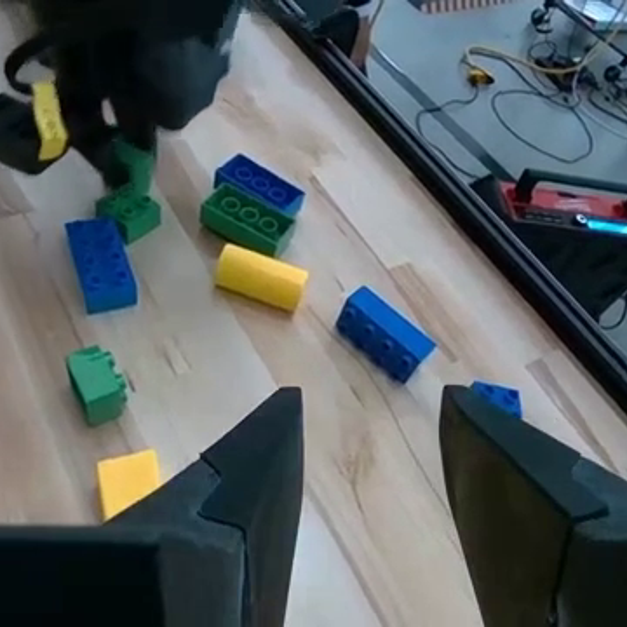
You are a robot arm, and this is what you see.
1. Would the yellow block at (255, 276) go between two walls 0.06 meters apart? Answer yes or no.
yes
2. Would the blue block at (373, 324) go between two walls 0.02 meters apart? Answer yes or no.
no
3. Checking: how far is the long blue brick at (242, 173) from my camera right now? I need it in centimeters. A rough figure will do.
About 44 centimeters.
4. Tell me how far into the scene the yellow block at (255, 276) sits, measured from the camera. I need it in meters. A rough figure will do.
That's 0.38 meters.
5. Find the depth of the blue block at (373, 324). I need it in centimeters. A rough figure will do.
Roughly 37 centimeters from the viewpoint.
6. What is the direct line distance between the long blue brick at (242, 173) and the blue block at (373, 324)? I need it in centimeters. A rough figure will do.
About 17 centimeters.
